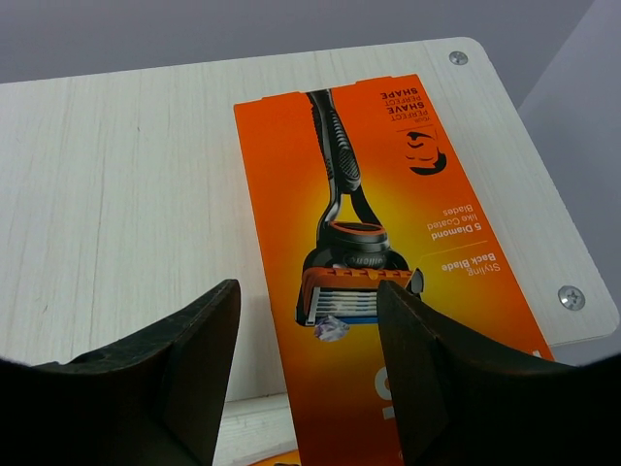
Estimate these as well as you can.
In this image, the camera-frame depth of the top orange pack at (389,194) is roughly 16.9 cm.
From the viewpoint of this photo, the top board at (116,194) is 19.6 cm away.
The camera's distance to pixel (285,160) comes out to 17.8 cm.
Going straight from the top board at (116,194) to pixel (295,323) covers 11.9 cm.
